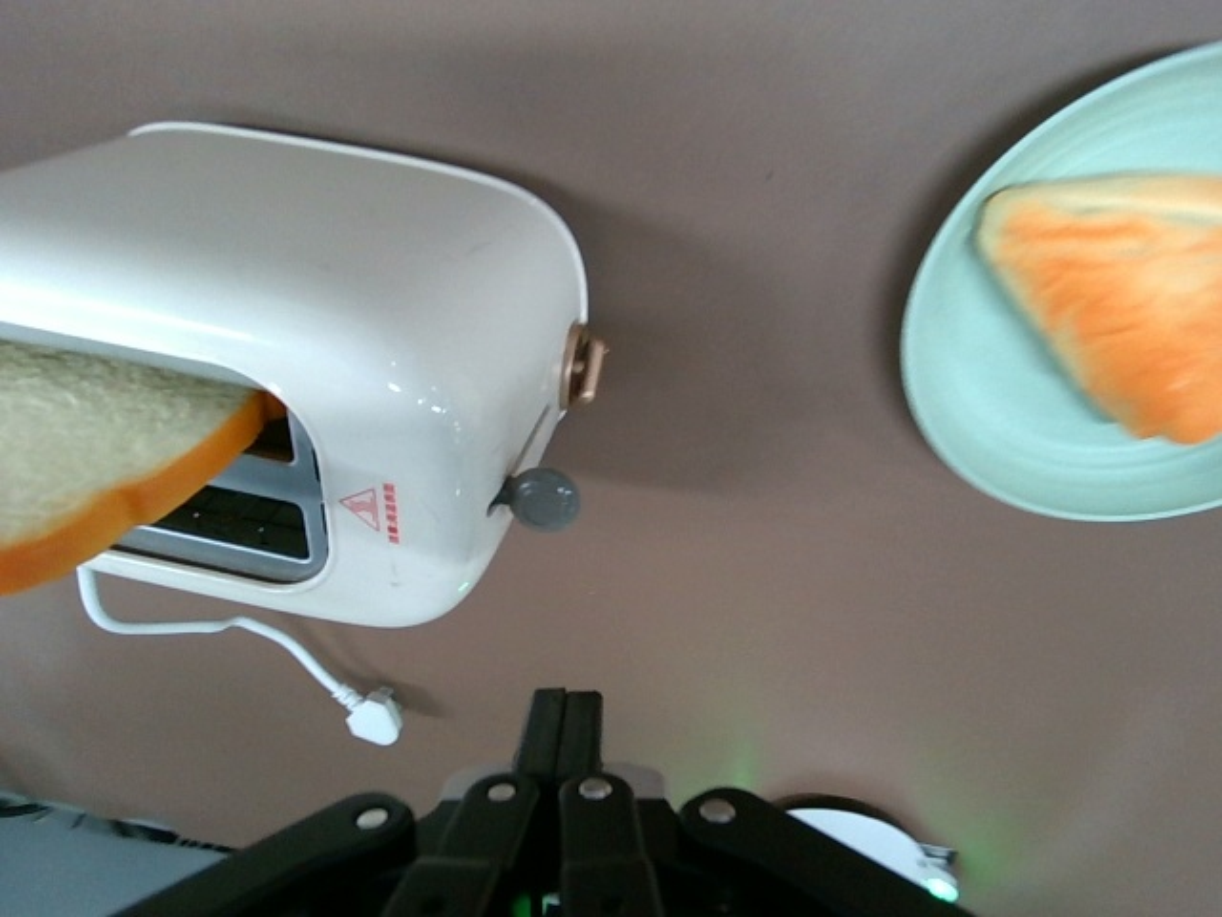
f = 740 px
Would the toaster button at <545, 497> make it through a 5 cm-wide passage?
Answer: Yes.
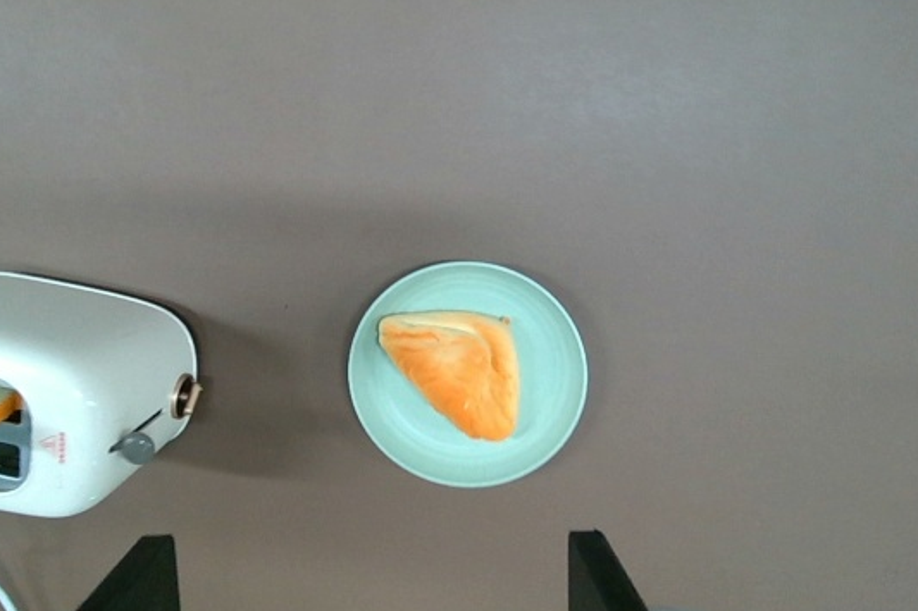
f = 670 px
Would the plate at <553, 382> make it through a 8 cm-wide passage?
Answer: No.
